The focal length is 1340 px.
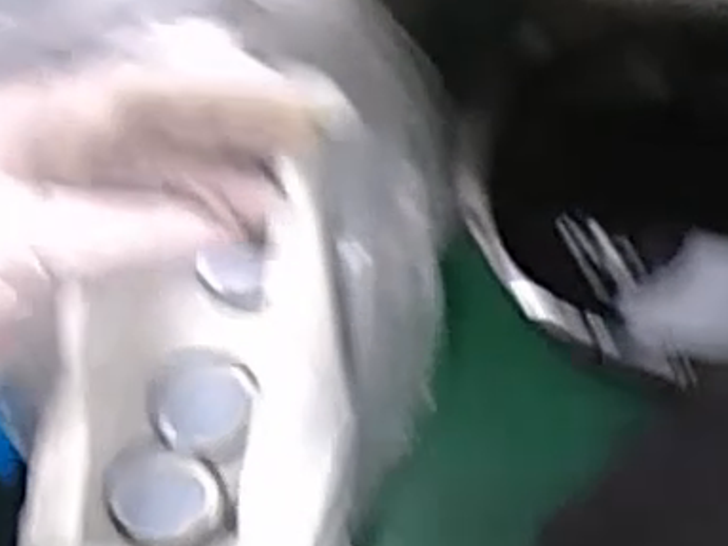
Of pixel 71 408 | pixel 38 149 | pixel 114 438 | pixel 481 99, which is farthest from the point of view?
pixel 481 99

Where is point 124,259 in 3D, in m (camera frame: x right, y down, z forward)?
(-0.059, -0.003, 0.335)

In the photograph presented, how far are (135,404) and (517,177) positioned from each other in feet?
0.978

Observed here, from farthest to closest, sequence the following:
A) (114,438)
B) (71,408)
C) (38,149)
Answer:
(114,438) → (71,408) → (38,149)

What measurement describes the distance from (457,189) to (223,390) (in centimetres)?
19.0

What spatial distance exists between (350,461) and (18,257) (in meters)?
0.544

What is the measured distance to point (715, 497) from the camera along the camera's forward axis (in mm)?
414

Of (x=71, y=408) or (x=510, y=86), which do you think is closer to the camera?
(x=71, y=408)

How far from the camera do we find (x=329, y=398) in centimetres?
85.4

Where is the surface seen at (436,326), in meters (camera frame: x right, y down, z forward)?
(0.045, 0.033, 0.834)

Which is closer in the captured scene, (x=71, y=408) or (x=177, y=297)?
(x=71, y=408)

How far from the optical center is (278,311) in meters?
0.852

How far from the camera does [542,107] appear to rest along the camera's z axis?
2.902ft

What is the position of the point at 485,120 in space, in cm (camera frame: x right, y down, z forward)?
(8.2, -10.3, 90.2)

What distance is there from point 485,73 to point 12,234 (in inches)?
23.54

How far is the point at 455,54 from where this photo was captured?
0.881 m

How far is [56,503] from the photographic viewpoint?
27.26 inches

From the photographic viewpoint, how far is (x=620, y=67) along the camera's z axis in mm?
855

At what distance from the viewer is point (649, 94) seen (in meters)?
0.860

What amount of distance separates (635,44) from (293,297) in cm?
27.1

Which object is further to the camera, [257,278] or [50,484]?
[257,278]

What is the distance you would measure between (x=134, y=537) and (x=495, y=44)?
0.380 metres

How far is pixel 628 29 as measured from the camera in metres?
0.838
